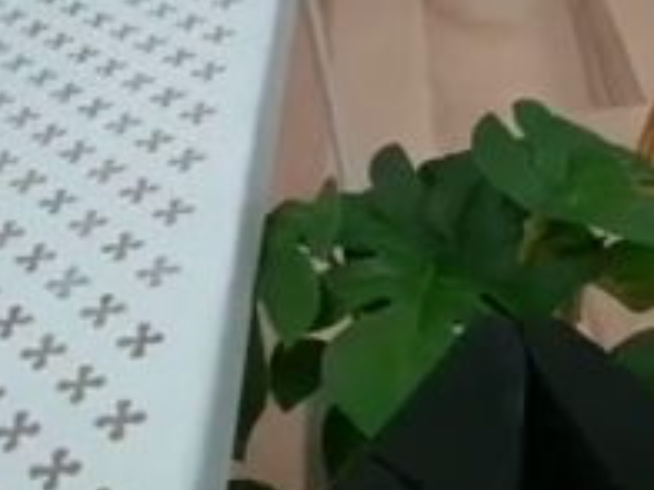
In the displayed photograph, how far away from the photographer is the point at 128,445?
16.6 centimetres

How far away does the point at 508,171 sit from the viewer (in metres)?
0.215

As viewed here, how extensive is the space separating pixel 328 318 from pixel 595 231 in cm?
5.8

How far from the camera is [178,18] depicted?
0.272 m

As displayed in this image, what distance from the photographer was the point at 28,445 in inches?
6.71

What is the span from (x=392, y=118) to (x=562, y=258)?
0.285m

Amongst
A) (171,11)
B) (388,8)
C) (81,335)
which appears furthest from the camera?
(388,8)

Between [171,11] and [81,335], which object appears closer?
[81,335]

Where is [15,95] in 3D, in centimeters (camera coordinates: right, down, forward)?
(-7.2, -3.5, 25.6)

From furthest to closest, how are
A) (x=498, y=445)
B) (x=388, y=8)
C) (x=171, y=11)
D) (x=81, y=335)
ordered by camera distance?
(x=388, y=8) > (x=171, y=11) > (x=81, y=335) > (x=498, y=445)

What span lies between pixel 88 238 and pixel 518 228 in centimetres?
8.3

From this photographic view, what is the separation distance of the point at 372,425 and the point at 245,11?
0.427ft

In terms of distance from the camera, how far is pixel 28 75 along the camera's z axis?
0.866 ft

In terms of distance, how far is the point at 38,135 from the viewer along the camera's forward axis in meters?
0.242

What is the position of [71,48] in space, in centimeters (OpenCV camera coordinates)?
(-6.2, -4.9, 27.0)

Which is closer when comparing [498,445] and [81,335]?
[498,445]

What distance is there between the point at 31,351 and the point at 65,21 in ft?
0.402

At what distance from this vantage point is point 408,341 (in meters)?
0.187

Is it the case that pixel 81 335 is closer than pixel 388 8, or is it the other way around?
pixel 81 335

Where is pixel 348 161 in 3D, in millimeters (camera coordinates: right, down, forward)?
(10, -36, 469)

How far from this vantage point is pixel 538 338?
0.099 m

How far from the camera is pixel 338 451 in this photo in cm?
18.3

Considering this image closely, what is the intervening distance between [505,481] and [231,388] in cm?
11.4
